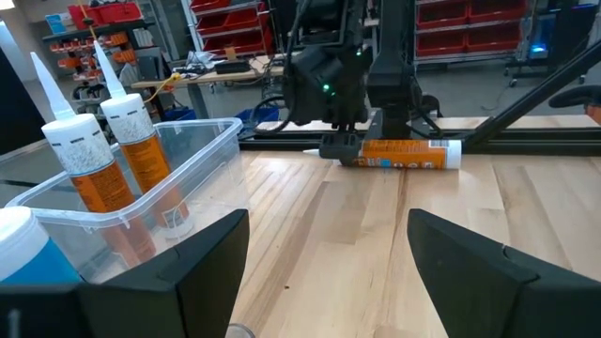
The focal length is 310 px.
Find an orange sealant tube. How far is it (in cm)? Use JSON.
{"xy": [414, 154], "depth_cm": 51.0}
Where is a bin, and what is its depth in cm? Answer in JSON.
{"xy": [203, 155], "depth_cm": 35.3}
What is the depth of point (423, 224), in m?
0.10
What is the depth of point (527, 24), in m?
3.38
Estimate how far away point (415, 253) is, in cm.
10.1
